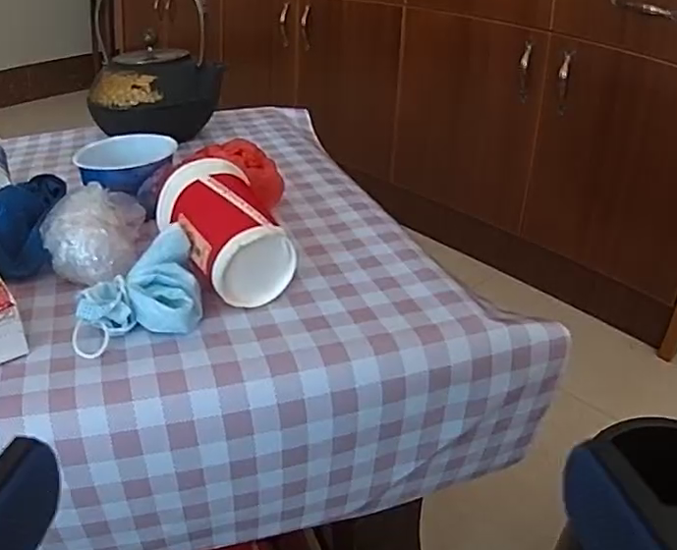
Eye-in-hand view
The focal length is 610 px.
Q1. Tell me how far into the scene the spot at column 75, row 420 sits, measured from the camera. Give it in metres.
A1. 0.272 m.

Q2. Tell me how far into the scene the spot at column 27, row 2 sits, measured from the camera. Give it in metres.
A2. 2.372 m.

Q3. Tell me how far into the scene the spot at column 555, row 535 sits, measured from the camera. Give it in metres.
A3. 0.731 m.

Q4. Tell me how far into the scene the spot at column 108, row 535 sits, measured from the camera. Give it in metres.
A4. 0.299 m.

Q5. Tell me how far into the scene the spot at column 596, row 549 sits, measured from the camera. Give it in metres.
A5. 0.090 m.

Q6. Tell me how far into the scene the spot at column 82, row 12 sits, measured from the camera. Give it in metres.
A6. 2.585 m.

